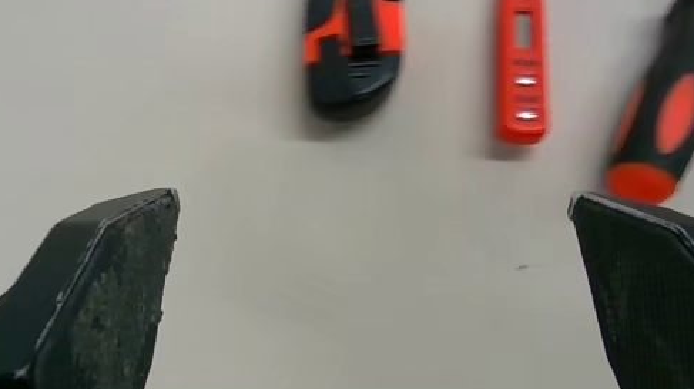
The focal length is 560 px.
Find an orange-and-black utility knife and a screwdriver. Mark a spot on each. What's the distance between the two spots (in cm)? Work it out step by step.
Orange-and-black utility knife: pixel (352, 33), depth ≈ 21.2 cm
Screwdriver: pixel (523, 117), depth ≈ 20.1 cm
Gap in the image plane ≈ 7.1 cm
Depth gap = 21.2 − 20.1 = 1.1 cm
Straight-line distance = √(gap in the image plane² + depth gap²) = √(7.1² + 1.1²) = 7.2 cm
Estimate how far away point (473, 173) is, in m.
0.198
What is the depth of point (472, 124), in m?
0.205
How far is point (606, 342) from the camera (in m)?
0.087
